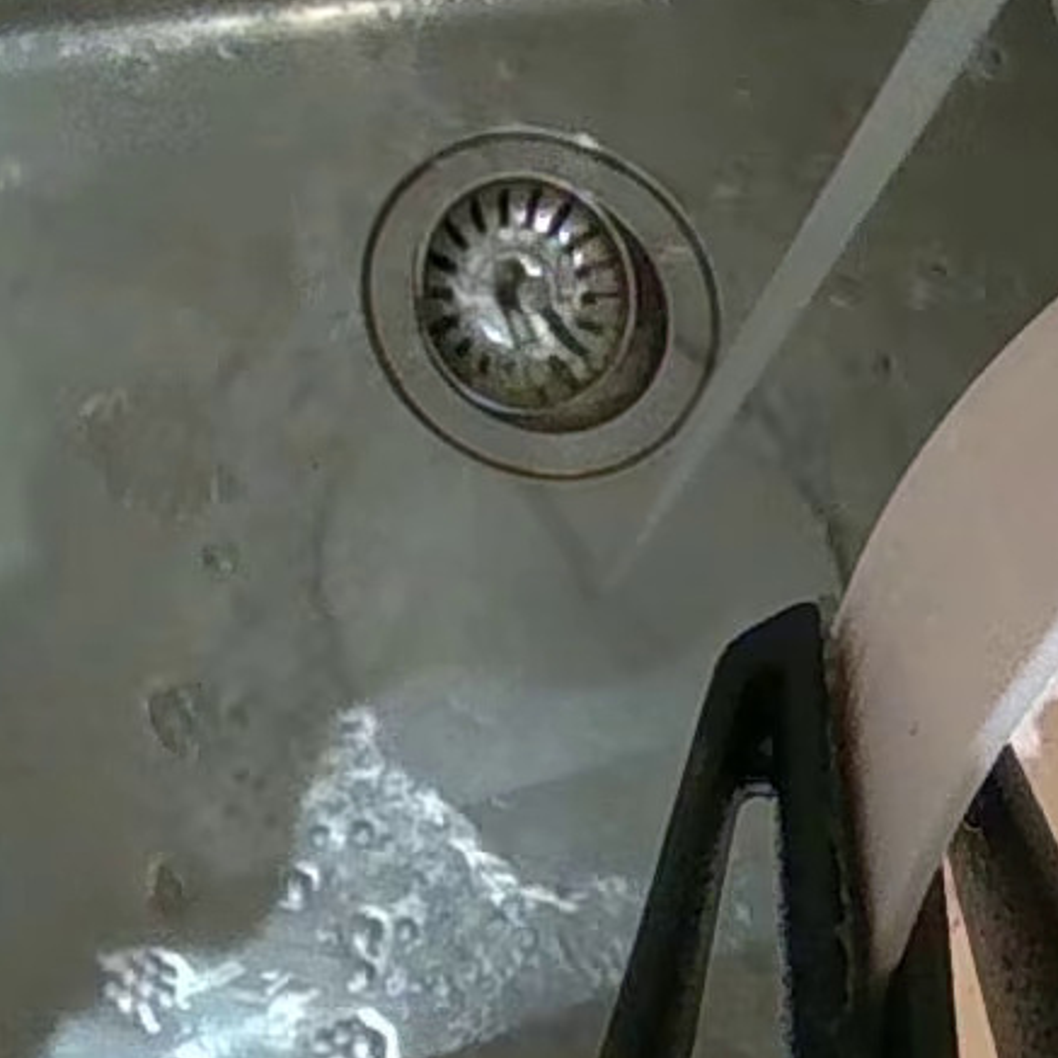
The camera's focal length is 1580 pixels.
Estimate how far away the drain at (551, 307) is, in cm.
52.1
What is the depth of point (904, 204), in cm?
56.0
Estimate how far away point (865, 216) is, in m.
0.555
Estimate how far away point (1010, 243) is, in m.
0.568
